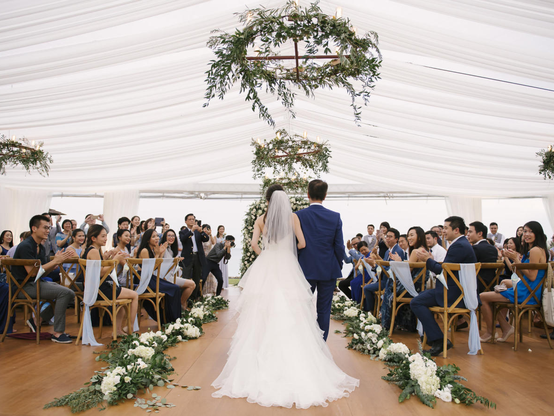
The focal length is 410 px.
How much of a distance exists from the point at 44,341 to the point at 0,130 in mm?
4277

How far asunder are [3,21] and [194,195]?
1004 centimetres

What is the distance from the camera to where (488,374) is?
3636mm

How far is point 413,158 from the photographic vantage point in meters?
9.34

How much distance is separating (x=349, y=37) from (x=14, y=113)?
582 centimetres

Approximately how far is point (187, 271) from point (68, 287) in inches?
101

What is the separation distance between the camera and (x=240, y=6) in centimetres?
535

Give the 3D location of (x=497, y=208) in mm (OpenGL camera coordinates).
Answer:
(7360, -32, -13732)

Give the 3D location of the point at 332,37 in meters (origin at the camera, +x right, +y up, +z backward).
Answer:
(0.49, 1.51, -3.65)

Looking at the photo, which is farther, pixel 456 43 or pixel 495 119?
pixel 495 119

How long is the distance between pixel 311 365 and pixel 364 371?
0.86 metres

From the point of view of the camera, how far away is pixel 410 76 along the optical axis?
6.07 metres

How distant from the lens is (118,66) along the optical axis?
19.7ft

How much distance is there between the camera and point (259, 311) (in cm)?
335

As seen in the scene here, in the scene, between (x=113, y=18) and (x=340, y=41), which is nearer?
(x=340, y=41)

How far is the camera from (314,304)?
3.56 metres

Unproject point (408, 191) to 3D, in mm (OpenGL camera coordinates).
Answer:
(4145, 515, -12984)

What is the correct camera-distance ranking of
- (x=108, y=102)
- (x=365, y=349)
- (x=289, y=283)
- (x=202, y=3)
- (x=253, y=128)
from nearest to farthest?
(x=289, y=283) → (x=365, y=349) → (x=202, y=3) → (x=108, y=102) → (x=253, y=128)

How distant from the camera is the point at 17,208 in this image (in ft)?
38.4

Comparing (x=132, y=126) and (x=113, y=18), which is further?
(x=132, y=126)

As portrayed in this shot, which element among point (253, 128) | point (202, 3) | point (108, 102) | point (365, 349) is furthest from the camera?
point (253, 128)

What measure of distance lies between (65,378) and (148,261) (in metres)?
1.81

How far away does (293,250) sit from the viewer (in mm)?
3650
